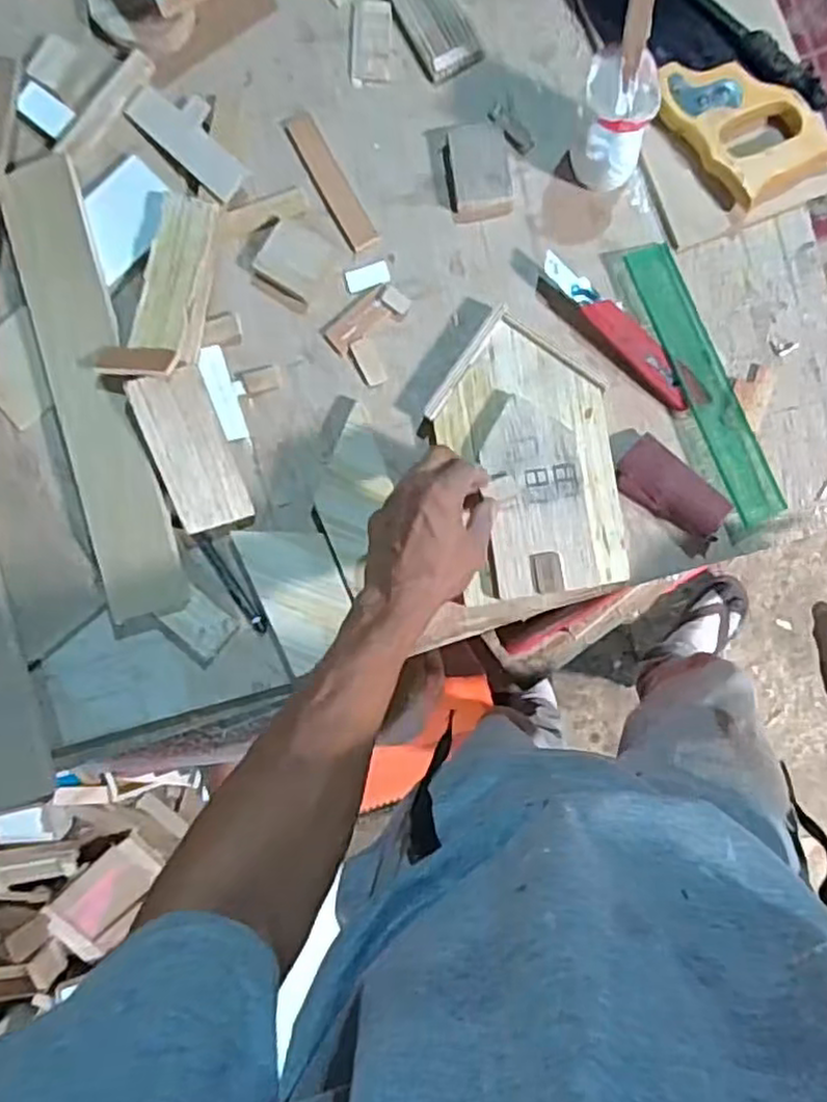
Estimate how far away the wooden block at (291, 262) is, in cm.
60.2
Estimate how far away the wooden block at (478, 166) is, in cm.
61.5
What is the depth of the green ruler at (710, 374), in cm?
62.6
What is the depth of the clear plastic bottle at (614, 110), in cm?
57.7
